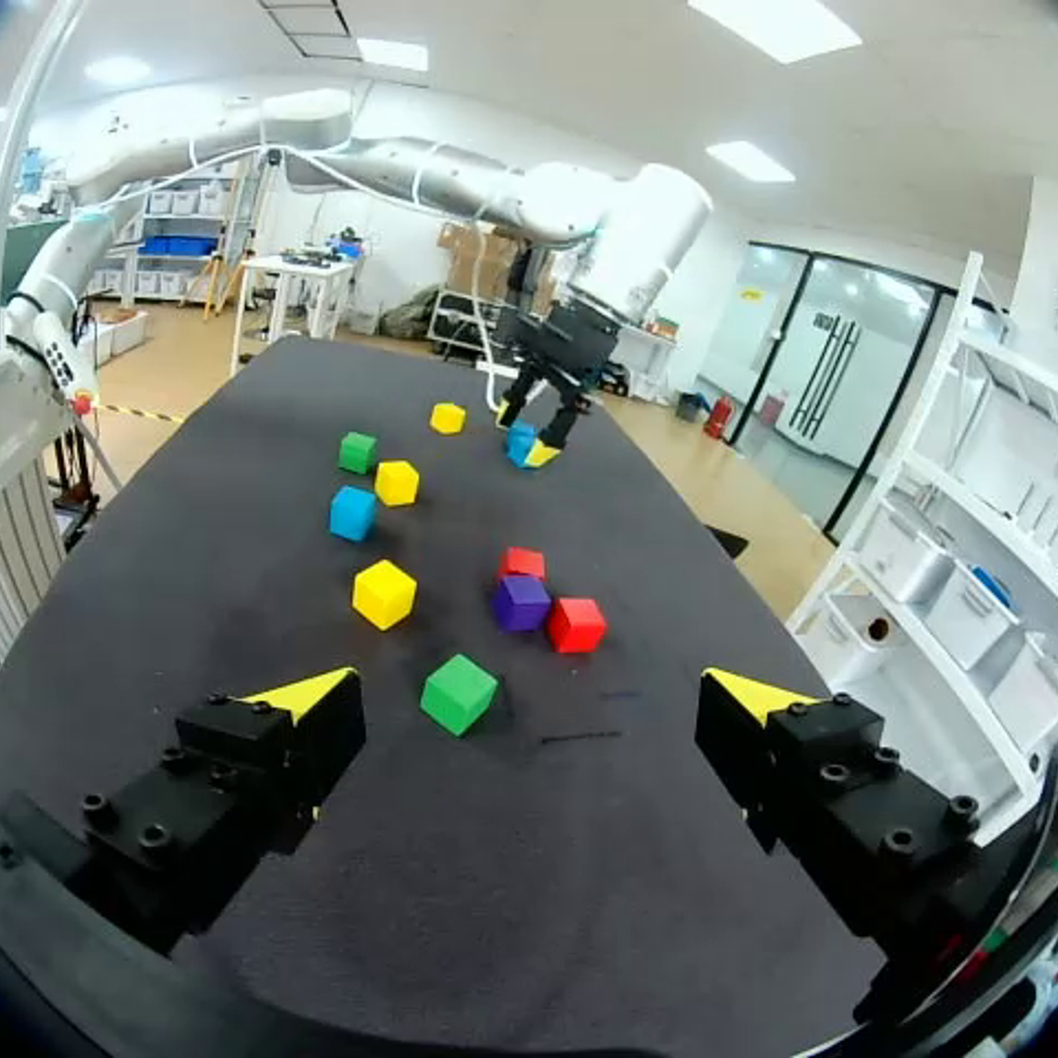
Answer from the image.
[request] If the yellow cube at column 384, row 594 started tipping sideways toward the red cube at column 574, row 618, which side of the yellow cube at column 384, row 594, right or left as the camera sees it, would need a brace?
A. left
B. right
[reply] B. right
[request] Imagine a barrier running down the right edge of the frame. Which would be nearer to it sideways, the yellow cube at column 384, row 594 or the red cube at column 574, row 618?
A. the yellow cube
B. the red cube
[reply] B. the red cube
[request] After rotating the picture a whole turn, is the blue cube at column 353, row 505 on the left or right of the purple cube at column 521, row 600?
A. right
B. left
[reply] B. left
